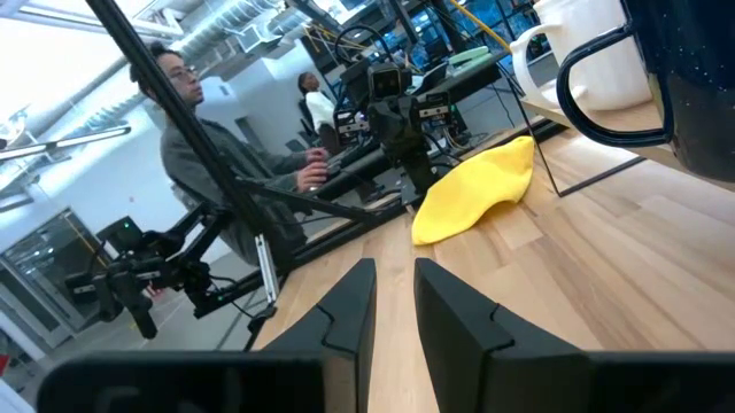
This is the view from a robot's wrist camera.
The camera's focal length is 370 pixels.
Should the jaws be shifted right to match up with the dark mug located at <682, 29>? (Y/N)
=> Y
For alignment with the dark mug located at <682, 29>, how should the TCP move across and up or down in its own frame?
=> right by 10.6 cm; up by 7.0 cm
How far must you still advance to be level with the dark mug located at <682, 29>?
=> 5.3 cm
